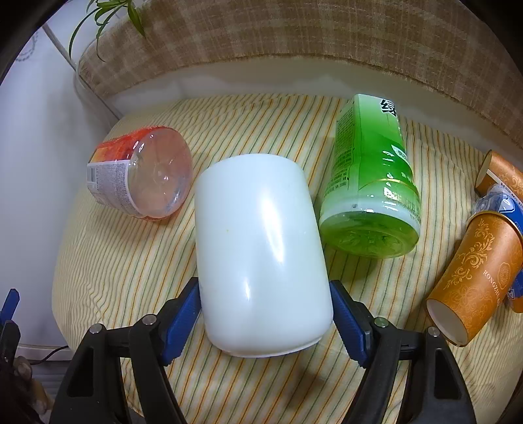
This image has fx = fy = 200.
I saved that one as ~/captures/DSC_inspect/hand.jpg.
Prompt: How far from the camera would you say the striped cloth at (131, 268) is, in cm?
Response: 17.4

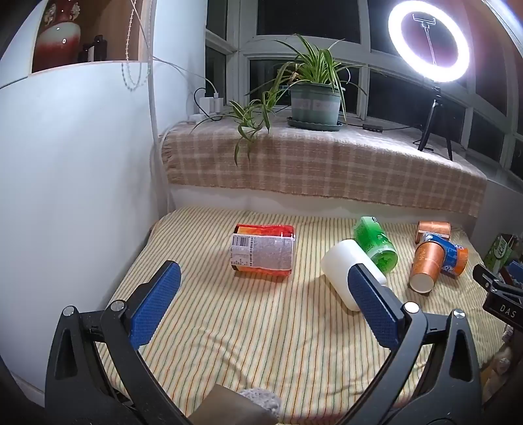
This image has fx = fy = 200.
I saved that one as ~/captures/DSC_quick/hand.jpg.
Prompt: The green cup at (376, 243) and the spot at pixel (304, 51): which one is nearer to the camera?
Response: green cup at (376, 243)

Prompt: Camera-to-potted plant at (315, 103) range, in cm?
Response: 42.4

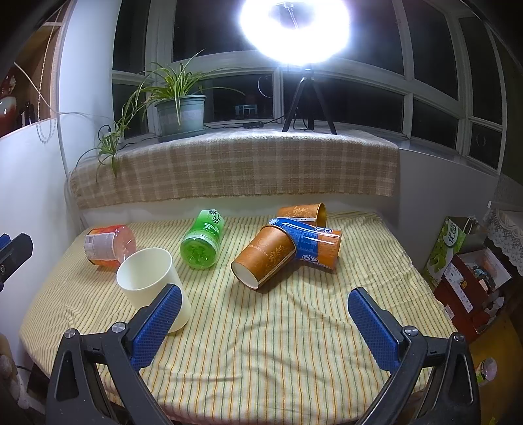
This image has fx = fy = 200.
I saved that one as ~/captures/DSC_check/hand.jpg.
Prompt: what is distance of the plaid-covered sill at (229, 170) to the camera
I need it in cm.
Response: 41.6

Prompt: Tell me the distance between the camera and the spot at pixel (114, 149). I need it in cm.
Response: 35.6

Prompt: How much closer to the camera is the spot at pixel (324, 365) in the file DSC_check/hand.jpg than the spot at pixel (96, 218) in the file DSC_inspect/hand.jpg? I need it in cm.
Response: 3.2

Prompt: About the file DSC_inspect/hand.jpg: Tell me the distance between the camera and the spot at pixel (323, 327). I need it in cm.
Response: 8.0

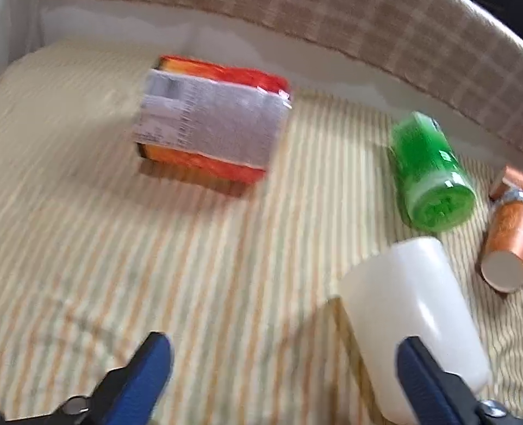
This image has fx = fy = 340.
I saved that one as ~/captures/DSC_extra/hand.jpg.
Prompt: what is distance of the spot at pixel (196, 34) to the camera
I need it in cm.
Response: 34.9

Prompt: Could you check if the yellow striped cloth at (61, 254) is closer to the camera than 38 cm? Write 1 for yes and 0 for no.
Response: 1

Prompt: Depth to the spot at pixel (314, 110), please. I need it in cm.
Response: 35.5

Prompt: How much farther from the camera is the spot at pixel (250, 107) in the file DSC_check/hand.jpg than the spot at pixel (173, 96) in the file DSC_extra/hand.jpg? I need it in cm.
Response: 83.3

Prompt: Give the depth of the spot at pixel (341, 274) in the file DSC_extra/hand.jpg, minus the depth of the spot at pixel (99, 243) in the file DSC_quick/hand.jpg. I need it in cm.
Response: -5.9

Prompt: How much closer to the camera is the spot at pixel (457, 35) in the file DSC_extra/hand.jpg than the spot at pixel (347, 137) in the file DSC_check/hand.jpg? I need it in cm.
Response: 9.7

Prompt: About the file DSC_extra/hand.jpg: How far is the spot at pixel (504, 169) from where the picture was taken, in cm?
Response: 35.4

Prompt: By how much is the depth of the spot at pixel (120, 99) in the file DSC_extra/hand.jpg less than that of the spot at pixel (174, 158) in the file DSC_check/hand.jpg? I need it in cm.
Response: 11.2

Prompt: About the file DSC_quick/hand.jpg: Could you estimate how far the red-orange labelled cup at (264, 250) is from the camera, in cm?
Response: 29.1

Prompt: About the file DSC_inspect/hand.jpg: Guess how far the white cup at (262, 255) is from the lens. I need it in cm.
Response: 8.4

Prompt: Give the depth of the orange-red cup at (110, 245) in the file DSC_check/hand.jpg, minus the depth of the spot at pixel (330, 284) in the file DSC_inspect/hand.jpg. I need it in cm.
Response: 18.3

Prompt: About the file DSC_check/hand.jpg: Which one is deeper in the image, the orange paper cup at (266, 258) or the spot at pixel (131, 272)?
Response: orange paper cup at (266, 258)

